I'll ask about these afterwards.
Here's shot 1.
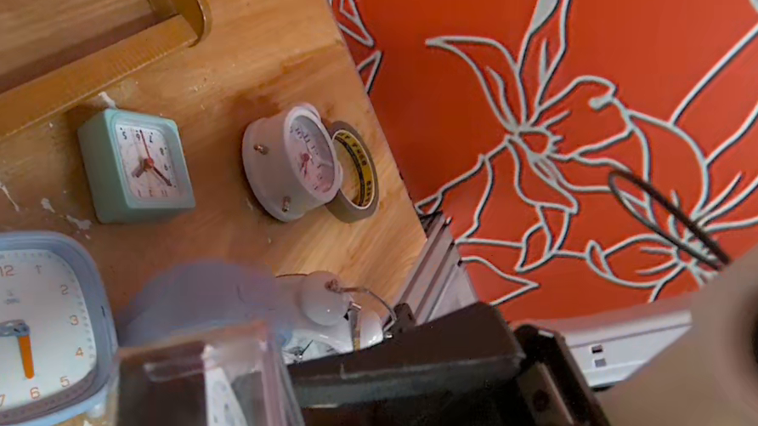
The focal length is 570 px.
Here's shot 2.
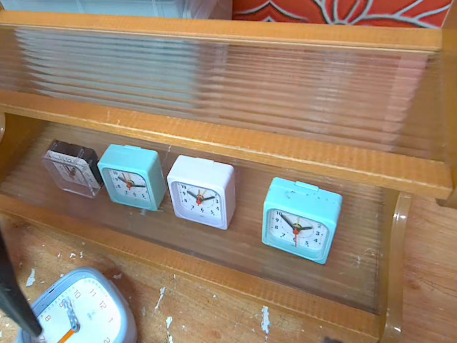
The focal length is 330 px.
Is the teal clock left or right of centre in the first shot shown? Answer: left
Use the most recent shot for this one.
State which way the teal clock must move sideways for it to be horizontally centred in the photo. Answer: left
